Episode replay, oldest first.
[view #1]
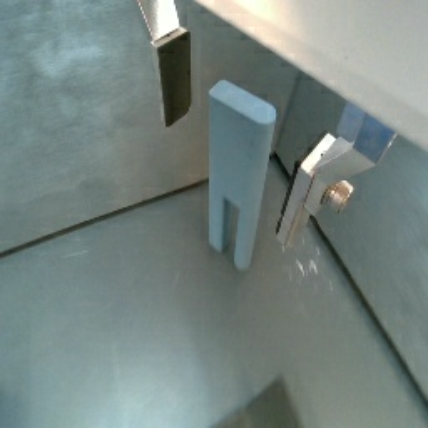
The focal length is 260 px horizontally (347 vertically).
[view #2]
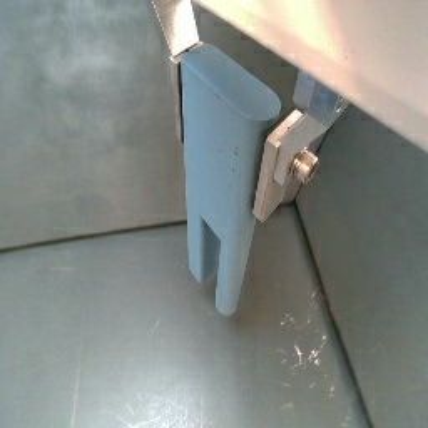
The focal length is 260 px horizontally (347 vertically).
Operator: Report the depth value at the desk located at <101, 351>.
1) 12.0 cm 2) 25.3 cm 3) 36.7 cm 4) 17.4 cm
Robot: 2)
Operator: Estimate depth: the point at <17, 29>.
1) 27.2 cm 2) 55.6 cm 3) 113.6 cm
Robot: 1)
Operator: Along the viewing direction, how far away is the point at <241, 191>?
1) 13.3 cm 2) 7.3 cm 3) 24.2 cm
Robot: 1)
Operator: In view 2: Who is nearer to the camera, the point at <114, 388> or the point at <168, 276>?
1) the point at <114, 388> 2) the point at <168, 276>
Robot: 1)
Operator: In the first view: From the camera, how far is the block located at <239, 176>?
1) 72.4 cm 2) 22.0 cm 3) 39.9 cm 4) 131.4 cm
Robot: 2)
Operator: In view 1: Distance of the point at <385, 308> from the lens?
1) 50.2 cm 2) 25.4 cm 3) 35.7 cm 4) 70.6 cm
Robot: 2)
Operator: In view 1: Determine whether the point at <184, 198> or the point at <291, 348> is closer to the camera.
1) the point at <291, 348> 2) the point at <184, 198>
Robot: 1)
